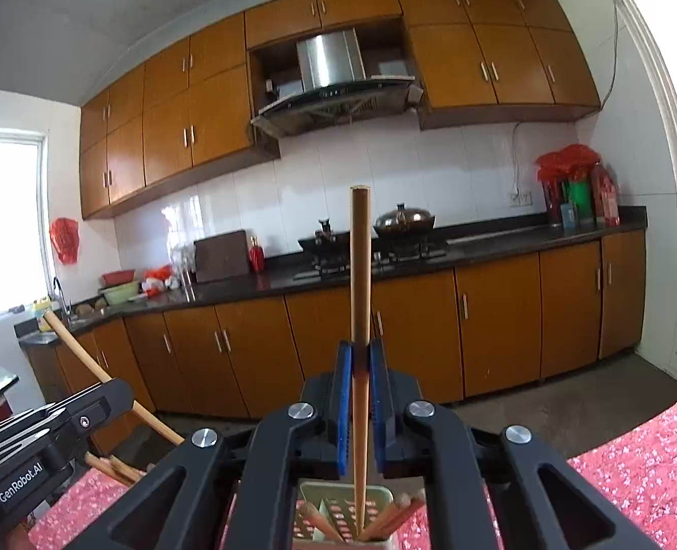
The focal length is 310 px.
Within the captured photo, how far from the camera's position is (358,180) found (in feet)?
5.95

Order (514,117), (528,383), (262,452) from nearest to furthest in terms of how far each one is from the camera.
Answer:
(262,452), (528,383), (514,117)

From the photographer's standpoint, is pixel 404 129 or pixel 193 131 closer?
pixel 193 131

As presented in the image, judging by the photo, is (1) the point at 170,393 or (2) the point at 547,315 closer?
(2) the point at 547,315

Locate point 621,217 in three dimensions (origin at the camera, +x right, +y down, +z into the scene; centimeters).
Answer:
(156.7, -32.0, 118.2)

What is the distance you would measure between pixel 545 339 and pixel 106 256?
3.07 meters

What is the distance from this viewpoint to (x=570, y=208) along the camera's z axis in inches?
53.84

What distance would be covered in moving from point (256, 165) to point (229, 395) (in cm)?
141.0

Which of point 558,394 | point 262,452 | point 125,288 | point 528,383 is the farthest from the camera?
point 125,288

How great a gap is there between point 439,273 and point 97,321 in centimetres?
186.8

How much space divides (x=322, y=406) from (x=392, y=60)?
2.11 m

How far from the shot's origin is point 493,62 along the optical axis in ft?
4.00

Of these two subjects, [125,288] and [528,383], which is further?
[125,288]

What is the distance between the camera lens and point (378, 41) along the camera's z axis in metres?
1.53

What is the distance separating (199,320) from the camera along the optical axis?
1.49m

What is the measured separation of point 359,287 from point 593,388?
5.615ft

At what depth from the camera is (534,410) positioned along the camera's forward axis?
1.16m

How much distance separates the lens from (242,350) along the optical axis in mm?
1482

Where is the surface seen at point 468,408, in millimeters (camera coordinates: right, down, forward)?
(632, 667, 1353)

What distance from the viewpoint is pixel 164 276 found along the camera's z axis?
2.05 metres

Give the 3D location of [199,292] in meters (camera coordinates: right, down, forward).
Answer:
(-0.800, 0.102, 1.665)

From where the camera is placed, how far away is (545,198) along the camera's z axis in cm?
157.2

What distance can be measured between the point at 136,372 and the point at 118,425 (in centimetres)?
38.6
